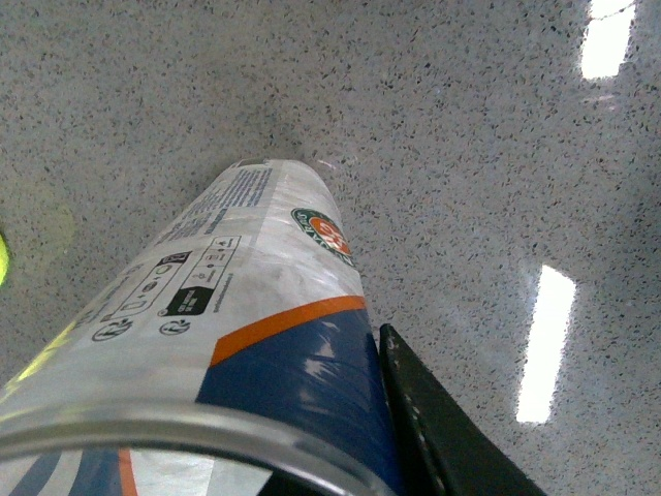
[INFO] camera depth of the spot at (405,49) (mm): 212
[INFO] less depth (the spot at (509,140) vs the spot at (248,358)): spot at (248,358)
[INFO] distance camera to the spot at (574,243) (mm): 245
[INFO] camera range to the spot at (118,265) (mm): 264
